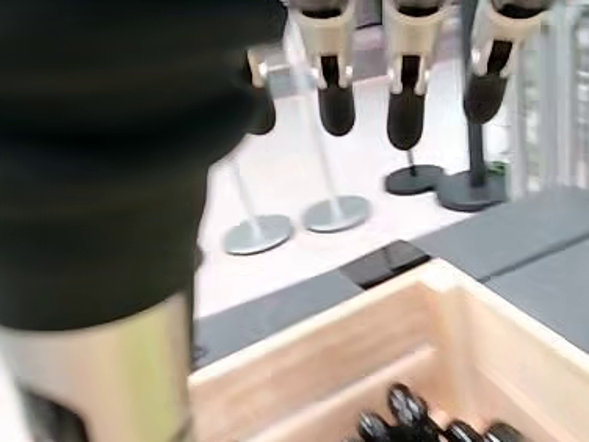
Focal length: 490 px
Range to pixel (464, 325), in cm? Reply in plain English. Answer: Close to 34.0 centimetres.
What is the depth value of pixel (28, 50), in cm? Reply in plain English. Answer: About 4.7 centimetres.
How far from the camera would you say pixel (483, 57) is, in cm? Reply in plain English. Answer: The depth is 15.1 centimetres.
Along the viewing direction, how far away is pixel (486, 413), in cm? Reply in plain English. Answer: I'd say 33.9 centimetres.
